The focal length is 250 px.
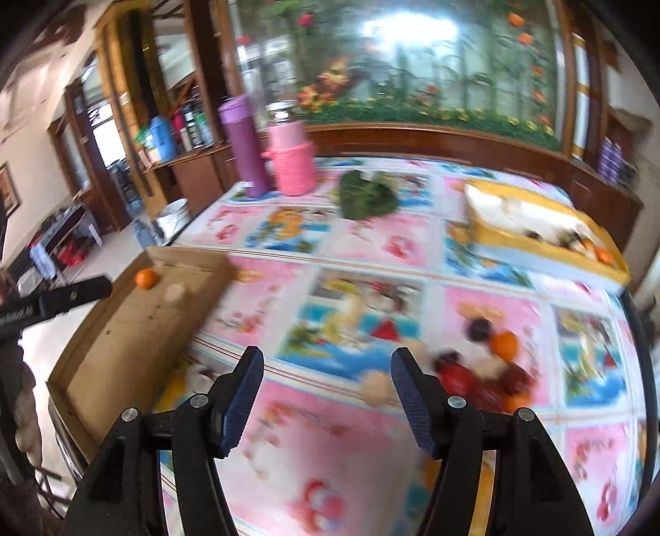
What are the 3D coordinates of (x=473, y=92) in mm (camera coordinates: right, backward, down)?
(714, -803, -935)

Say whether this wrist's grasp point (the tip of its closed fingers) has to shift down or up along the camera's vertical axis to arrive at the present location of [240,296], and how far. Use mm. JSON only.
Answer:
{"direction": "up", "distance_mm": 22}

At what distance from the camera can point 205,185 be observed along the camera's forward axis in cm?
143.4

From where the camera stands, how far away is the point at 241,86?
3.525ft

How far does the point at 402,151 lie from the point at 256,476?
4.282 ft

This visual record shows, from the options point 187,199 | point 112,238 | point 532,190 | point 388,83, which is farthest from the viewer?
point 112,238

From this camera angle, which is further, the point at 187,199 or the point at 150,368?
the point at 187,199

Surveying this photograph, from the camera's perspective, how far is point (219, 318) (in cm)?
27.4

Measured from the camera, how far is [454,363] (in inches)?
7.06

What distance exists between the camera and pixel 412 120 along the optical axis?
100.4 cm

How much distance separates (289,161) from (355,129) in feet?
2.869

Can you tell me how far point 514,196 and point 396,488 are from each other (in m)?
0.466

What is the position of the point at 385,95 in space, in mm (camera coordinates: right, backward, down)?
(297, -987, -951)

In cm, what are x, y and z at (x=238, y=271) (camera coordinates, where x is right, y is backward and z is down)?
(-12.0, -33.1, -1.7)

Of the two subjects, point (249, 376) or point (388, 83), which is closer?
point (249, 376)

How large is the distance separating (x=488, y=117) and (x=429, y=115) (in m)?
0.316

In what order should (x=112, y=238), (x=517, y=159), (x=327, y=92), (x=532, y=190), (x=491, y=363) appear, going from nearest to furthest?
(x=491, y=363) → (x=532, y=190) → (x=517, y=159) → (x=327, y=92) → (x=112, y=238)

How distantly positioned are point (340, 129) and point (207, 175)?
86.7 cm

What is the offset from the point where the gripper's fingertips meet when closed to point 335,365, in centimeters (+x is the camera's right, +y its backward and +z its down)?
(0.7, -8.8, 3.5)

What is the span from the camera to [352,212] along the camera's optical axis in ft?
1.235

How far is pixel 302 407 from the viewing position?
0.628 feet

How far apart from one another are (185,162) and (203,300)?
1.554 metres

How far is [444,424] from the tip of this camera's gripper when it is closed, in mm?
74

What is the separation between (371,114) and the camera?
3.492 ft

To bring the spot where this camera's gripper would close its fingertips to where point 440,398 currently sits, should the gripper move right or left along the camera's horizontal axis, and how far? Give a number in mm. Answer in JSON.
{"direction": "right", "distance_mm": 38}

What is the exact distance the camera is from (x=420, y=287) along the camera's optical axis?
26.4 centimetres
